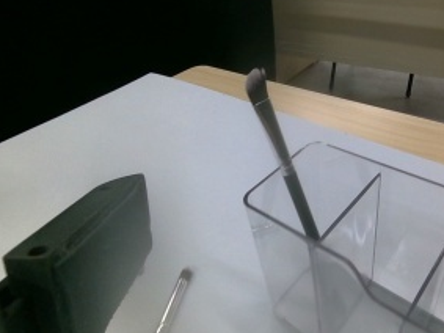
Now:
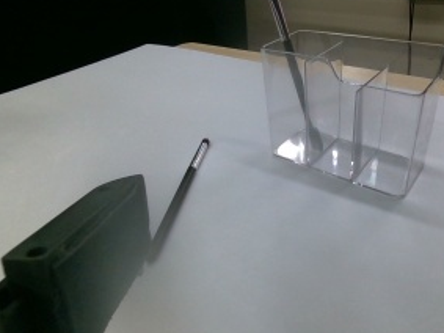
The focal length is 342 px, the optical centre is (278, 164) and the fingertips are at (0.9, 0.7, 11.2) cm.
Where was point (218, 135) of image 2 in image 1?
[204, 257]
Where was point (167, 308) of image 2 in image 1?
out of view
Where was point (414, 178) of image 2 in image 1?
out of view
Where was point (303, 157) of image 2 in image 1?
out of view
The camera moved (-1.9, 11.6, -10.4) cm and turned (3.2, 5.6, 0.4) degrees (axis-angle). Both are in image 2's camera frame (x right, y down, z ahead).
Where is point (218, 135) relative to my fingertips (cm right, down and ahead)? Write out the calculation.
Same point in image 1: (204, 257)
Lens distortion: small
Corrected for the turn = (204, 257) rotated by (-3.2, -5.6, -0.4) degrees = (167, 281)
Parallax in y = 281 - 135 = 146 px
Pixels from centre = 281 - 164 = 117 px
Depth = (focal length × move down - pixels from centre × move ahead) / parallax = (342 × 11.6 - 117 × (-10.4)) / 146 = (3967.2 - (-1216.8)) / 146 = 5184 / 146 = 35.5 cm
Right of the camera = (x - centre x) × depth / focal length = (218 - 278) × 35.5 / 342 = -6.2 cm
Down from the camera = (y - centre y) × depth / focal length = (135 - 164) × 35.5 / 342 = -3.0 cm
Offset = (right, down, depth) - fingertips = (-6.2, -3.0, 35.5) - (0.9, 0.7, 11.2) = (-7.1, -3.7, 24.3) cm
Would the fingertips close on that exact spot? no
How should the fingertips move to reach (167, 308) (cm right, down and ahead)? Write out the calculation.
Same point in image 1: out of view, so can't triangulate
Estimated depth ≈ 19.8 cm
Right of the camera = (x - centre x) × depth / focal length = (167 - 278) × 19.8 / 342 = -6.4 cm
Down from the camera = (y - centre y) × depth / focal length = (308 - 164) × 19.8 / 342 = 8.3 cm
Offset = (right, down, depth) - fingertips = (-6.4, 8.3, 19.8) - (0.9, 0.7, 11.2) = (-7.3, 7.6, 8.6) cm
Would the fingertips close on that exact spot? no
